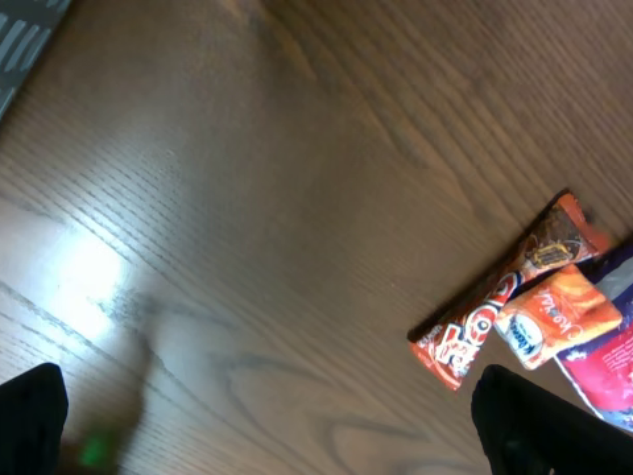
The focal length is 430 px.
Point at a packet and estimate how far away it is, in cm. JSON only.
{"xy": [562, 242], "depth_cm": 32.4}
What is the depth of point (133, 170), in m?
0.296
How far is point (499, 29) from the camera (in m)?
0.298
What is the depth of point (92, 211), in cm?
30.1
